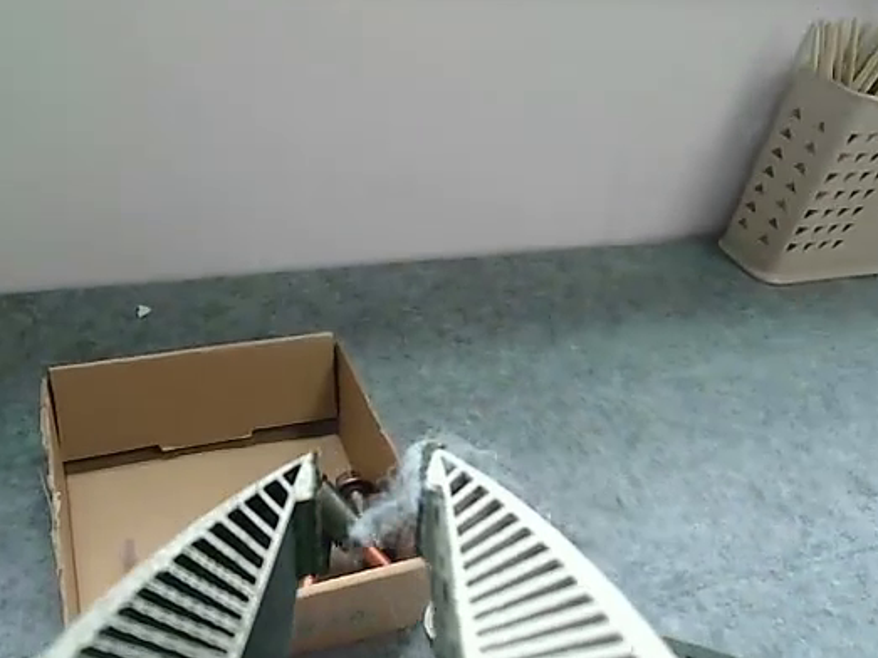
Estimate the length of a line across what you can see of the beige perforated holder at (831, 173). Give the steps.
Real size ≈ 15.6 cm
Opposite edges: (789, 283), (873, 98)
Size in pixels = √((873 − 789)² + (283 − 98)²) = 203 px
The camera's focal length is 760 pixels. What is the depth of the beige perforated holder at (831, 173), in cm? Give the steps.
Depth = focal length × real size / size in pixels = 760 × 15.6 / 203 = 58.4 cm
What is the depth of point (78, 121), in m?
0.441
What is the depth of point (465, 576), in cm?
9.4
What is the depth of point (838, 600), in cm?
39.4
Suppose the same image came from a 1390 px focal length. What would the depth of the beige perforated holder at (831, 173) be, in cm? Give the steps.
Depth = focal length × real size / size in pixels = 1390 × 15.6 / 203 = 106.8 cm
